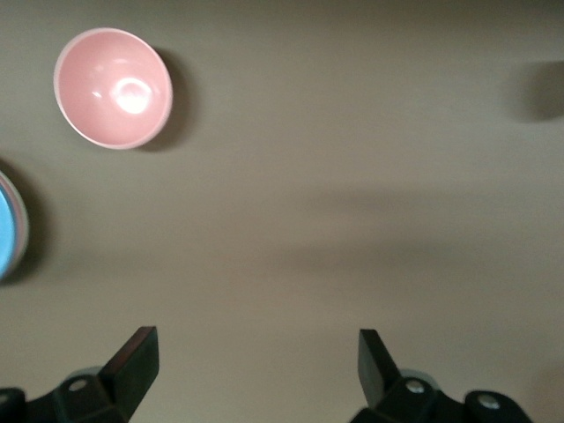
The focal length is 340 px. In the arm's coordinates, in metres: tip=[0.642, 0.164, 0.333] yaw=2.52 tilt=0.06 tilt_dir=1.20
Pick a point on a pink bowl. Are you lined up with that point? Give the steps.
Pink bowl: pixel (112, 84)
Spot straight below the gripper: (270, 214)
Error right in the image ≈ -0.202 m
Error up in the image ≈ 0.177 m
Image right, in the arm's axes = (cos(yaw), sin(yaw)) = (cos(2.52), sin(2.52)) = (-0.813, 0.582)
Image up, in the arm's axes = (-sin(yaw), cos(yaw)) = (-0.582, -0.813)
Move = error right * image right + error up * image up = -0.202 * (-0.813, 0.582) + 0.177 * (-0.582, -0.813) = (0.061, -0.261) m
New position = tip + move = (0.642, 0.164) + (0.061, -0.261) = (0.703, -0.097) m
Length of the move = sqrt(0.061^2 + (-0.261)^2) = 0.268 m
Lined up (within 0.02 m)? 0.268 >= 0.02, so no
